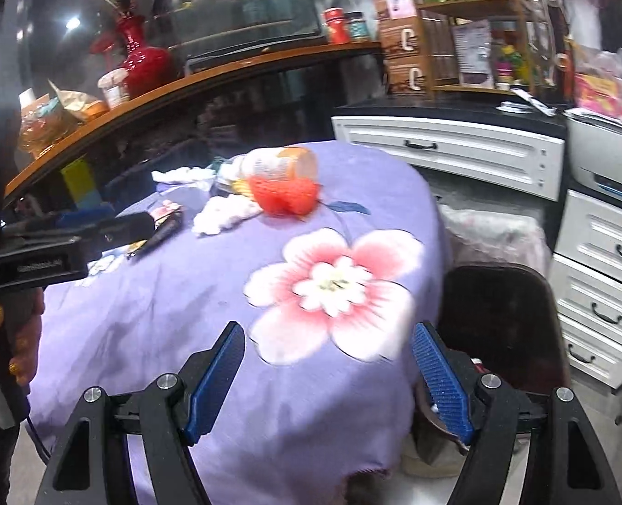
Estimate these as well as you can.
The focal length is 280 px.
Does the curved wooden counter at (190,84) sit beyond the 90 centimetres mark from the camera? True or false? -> False.
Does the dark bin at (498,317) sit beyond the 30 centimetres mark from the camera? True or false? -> True.
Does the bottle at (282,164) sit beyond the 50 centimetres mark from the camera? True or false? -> False.
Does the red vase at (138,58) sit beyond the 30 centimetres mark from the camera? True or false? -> True.
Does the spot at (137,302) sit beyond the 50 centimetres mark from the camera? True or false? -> False.
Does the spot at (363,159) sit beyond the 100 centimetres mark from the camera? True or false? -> False.
